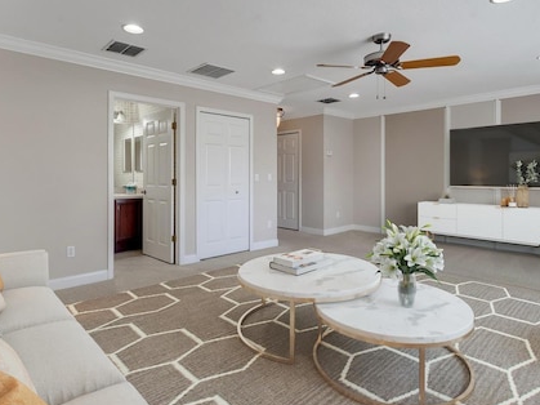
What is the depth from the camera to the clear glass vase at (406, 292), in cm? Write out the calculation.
Edges: (407, 273), (407, 307)
True size across the line of sight ~ 20.0 cm
Size in the image = 307 - 273 = 34 px
Focal length ~ 350 px
Distance from the camera = focal length * true size / size in the image = 350 * 20.0 / 34 = 205.9 cm
